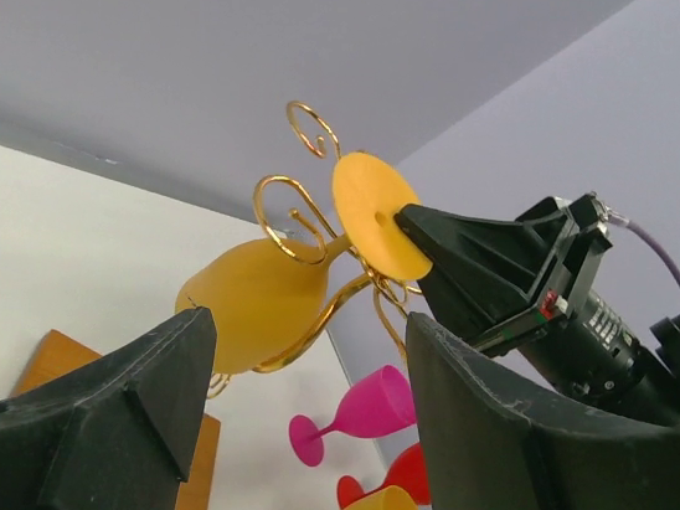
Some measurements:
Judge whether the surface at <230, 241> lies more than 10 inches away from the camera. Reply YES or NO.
YES

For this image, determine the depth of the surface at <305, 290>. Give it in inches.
11.3 inches

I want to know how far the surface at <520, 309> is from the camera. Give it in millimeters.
249 millimeters

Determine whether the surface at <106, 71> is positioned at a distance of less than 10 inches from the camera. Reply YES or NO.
NO

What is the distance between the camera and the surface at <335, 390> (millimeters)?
836 millimeters

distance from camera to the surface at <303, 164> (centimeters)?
86.4 centimeters

